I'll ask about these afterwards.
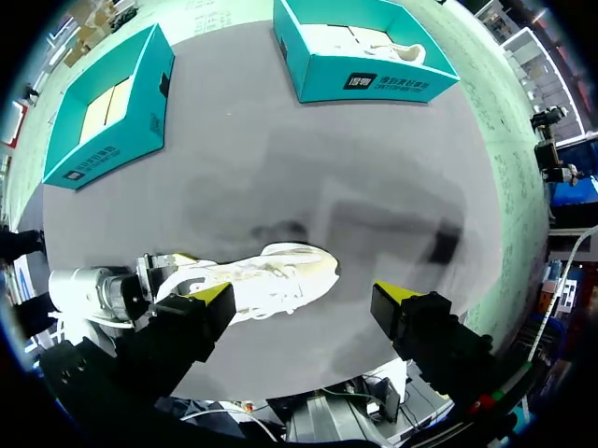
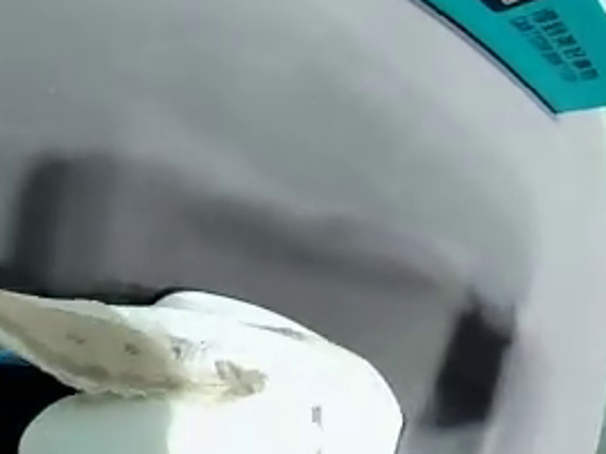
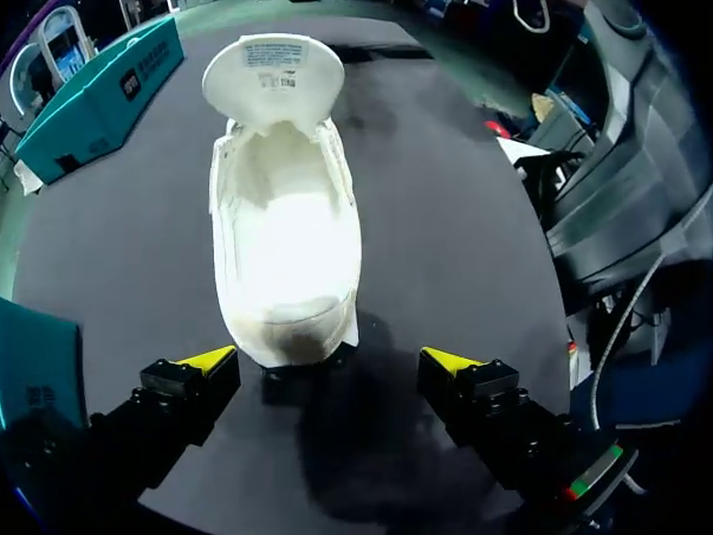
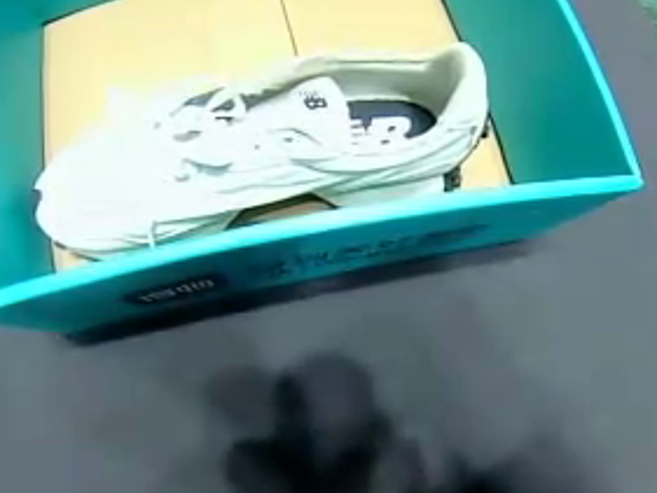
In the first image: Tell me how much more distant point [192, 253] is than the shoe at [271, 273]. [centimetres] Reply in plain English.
About 5.8 cm.
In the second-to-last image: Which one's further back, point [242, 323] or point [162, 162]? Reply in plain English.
My answer is point [162, 162].
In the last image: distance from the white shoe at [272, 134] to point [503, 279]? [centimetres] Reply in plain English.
It comes to 20.9 cm.
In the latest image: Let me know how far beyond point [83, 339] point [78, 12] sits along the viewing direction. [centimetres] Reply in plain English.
That's about 5.4 cm.
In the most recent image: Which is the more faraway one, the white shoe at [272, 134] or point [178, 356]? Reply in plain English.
That would be point [178, 356].
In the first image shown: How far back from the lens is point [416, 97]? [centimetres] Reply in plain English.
Depth: 36.7 cm.
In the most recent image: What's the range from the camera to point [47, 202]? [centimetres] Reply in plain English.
27.6 cm, roughly.
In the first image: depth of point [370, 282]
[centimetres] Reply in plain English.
It's 35.7 cm away.
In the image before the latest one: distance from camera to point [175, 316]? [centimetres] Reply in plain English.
Its depth is about 18.4 cm.
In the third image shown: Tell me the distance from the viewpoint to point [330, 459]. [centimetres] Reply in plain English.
16.5 cm from the camera.
